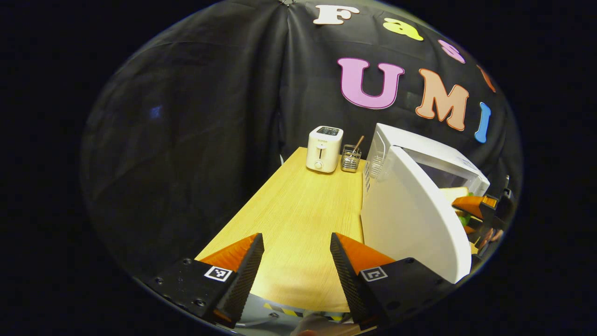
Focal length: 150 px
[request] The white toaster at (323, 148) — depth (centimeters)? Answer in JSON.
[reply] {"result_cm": 52.2}
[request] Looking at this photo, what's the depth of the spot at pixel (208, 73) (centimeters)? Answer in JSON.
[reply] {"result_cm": 29.1}
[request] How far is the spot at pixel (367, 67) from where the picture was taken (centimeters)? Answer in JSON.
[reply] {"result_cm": 47.8}
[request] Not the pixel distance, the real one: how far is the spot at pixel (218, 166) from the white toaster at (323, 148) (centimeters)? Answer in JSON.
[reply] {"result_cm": 37.3}
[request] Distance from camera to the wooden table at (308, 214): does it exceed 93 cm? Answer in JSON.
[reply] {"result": false}
